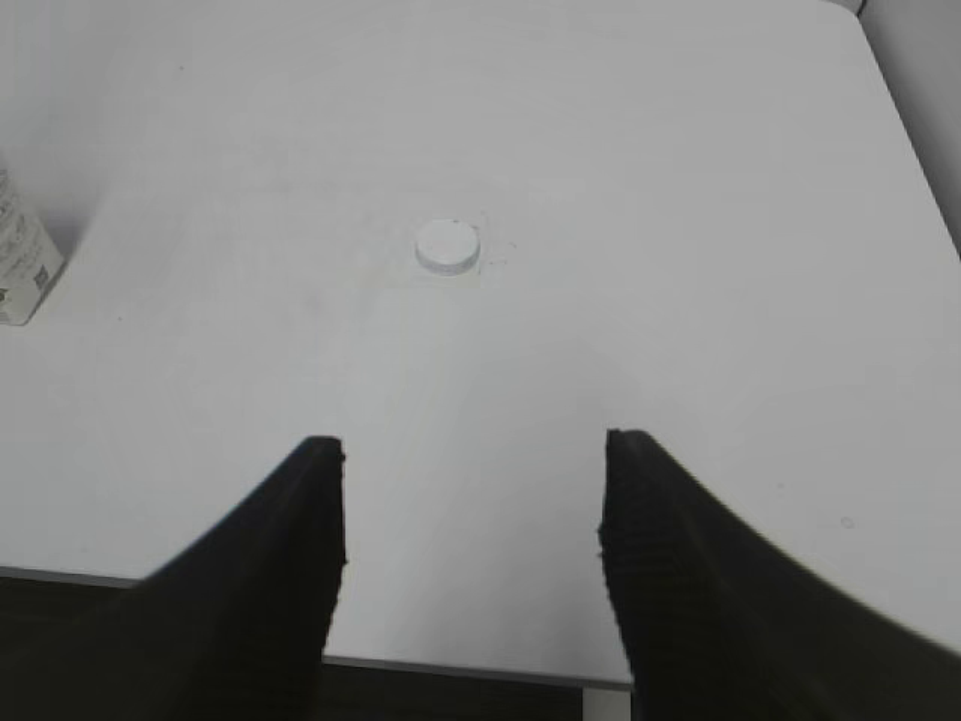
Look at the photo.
The estimated width of the cap is 3.9cm.
The cap is at a depth of 44.7cm.
